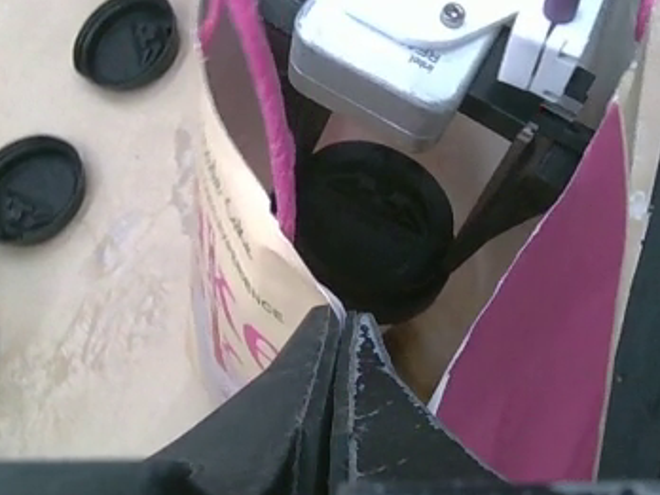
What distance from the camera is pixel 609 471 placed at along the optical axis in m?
0.396

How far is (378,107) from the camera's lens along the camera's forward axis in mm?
176

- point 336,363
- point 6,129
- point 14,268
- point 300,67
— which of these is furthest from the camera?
point 6,129

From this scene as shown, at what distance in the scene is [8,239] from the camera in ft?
1.781

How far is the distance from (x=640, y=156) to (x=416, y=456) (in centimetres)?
43.5

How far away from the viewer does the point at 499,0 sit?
163 mm

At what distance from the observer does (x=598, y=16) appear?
6.13 inches

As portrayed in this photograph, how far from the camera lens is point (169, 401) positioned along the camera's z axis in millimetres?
477

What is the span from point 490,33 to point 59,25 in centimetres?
56.5

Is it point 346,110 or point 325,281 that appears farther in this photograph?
point 325,281

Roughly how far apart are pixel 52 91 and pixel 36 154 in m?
0.065

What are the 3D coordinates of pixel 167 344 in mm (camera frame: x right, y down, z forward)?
(-105, 62, 493)

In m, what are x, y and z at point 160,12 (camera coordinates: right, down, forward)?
(-0.137, -0.191, 0.599)

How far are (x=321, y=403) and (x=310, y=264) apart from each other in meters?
0.219

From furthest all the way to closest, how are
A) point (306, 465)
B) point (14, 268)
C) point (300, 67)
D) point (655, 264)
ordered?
point (14, 268) → point (655, 264) → point (300, 67) → point (306, 465)

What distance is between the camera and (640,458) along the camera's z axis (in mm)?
394

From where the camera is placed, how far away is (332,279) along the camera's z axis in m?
0.317

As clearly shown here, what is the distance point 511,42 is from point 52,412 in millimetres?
429

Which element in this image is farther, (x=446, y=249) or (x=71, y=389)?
(x=71, y=389)

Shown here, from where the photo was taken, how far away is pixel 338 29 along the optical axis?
0.166 m

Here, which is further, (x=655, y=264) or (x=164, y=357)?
(x=164, y=357)

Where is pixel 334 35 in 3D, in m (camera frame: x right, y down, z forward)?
(0.001, -0.048, 0.166)

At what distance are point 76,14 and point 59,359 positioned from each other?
308 mm
